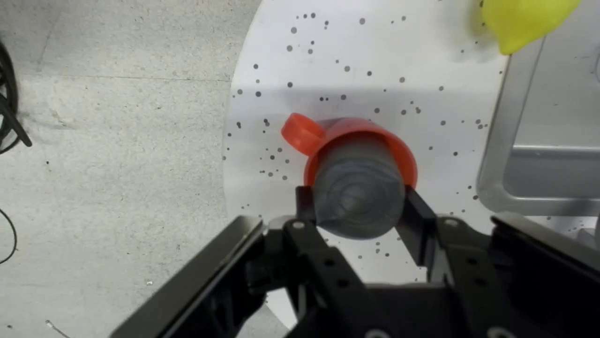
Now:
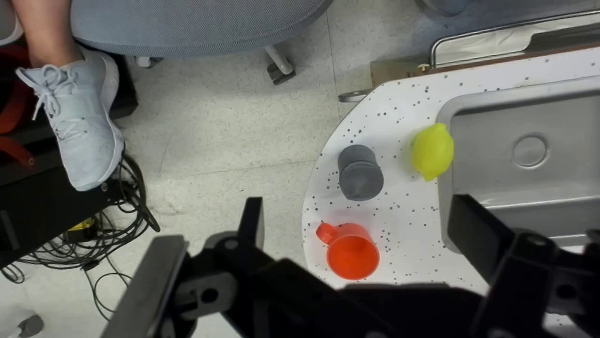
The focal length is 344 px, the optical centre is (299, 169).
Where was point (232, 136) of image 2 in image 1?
[151, 29]
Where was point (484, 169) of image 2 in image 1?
[548, 80]
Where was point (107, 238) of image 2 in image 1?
out of view
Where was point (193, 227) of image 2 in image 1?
[87, 149]
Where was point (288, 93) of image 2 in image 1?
out of view
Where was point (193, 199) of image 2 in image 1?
[89, 110]
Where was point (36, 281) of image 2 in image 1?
out of view
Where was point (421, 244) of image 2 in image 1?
[437, 189]
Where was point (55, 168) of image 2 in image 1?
out of view
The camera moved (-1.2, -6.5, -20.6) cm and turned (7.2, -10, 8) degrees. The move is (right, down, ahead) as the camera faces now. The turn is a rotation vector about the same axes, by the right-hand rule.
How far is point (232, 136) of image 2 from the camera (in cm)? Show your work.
Same point in image 1: (151, 29)
Lens distortion: small
Corrected for the turn = (151, 29) rotated by (-7.2, 10, -8) degrees = (209, 99)
Disparity in y = 99 - 136 = -37 px
Pixels from centre = 99 - 169 = -70 px
Depth = (focal length * move down - pixels from centre * move ahead) / disparity = (344 * (-6.5) - (-70) * (-20.6)) / (-37) = (-2236 - 1442) / (-37) = -3678 / (-37) = 99.4 cm
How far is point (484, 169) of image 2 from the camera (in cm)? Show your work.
Same point in image 1: (548, 80)
Lens distortion: small
Corrected for the turn = (548, 80) rotated by (-7.2, 10, -8) degrees = (628, 73)
Disparity in x = 628 - 484 = 144 px
Pixels from centre = 628 - 299 = 329 px
Depth = (focal length * move right - pixels from centre * move ahead) / disparity = (344 * (-1.2) - 329 * (-20.6)) / 144 = (-412.8 - (-6777.4)) / 144 = 6364.6 / 144 = 44.2 cm
